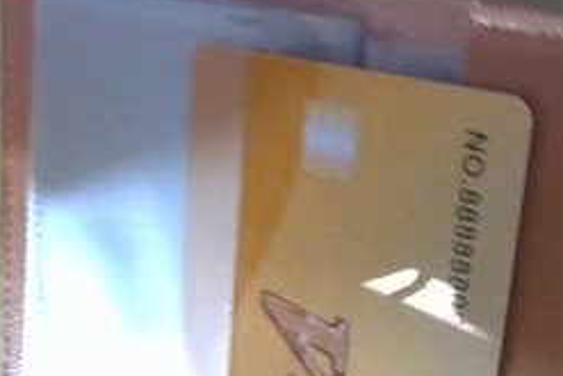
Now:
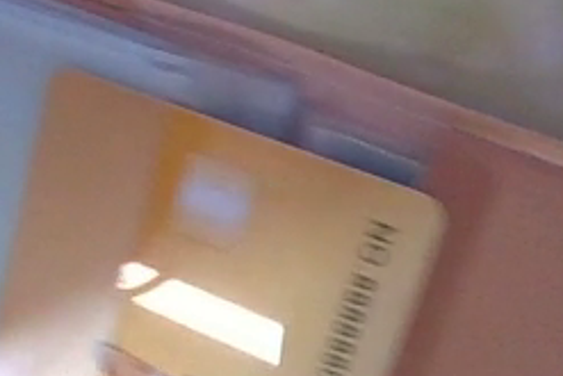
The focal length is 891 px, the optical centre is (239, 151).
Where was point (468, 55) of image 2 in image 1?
out of view
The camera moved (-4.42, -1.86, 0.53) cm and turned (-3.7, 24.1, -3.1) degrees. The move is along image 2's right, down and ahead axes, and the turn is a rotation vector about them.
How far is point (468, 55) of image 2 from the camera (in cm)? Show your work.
In image 1: out of view, so can't triangulate
Depth ≈ 11.2 cm
